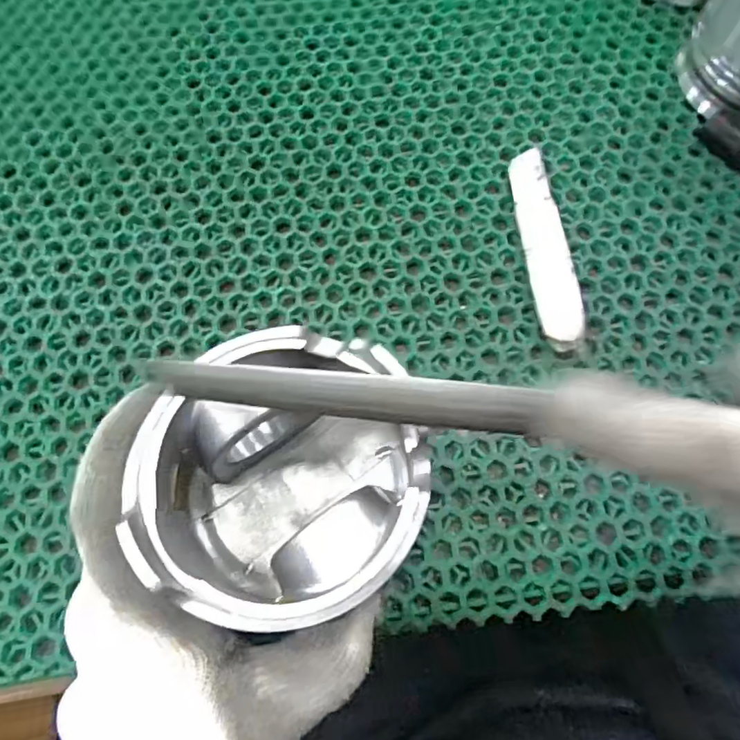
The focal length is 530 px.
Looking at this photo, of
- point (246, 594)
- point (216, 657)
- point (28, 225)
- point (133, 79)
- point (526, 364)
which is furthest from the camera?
point (133, 79)

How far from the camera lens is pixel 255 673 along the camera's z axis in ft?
0.535

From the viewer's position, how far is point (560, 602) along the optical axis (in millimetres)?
220

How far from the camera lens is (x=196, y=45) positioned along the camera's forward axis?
0.317 meters

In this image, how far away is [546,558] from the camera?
22.7 centimetres

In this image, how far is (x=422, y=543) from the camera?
230 millimetres

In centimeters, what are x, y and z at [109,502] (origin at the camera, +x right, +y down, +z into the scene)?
(-7.7, 3.9, 15.7)

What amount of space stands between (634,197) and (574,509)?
6.50 inches

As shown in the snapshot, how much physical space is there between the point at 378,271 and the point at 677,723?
0.317 metres

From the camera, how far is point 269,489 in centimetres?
21.4

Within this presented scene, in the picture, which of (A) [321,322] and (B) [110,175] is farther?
(B) [110,175]

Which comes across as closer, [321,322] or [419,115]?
[321,322]

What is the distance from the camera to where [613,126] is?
0.293m

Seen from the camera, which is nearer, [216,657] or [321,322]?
[216,657]

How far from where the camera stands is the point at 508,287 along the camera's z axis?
0.266 meters

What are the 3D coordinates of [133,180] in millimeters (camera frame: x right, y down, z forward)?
(-127, -102, 287)

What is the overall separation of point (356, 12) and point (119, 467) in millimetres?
302

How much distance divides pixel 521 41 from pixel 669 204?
131mm

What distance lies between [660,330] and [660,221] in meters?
0.061

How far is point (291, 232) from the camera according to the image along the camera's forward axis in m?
0.276

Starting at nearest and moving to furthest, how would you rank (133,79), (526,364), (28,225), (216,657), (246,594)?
(216,657) < (246,594) < (526,364) < (28,225) < (133,79)

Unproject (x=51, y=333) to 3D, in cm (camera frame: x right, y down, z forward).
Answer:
(-15.5, -1.8, 26.0)

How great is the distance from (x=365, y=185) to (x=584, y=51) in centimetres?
15.7
